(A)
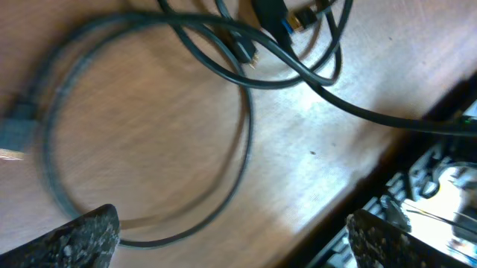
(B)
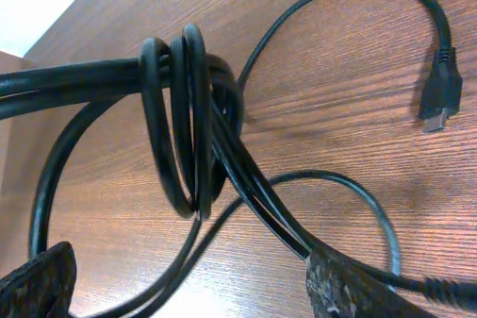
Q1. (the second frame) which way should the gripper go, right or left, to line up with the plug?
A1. right

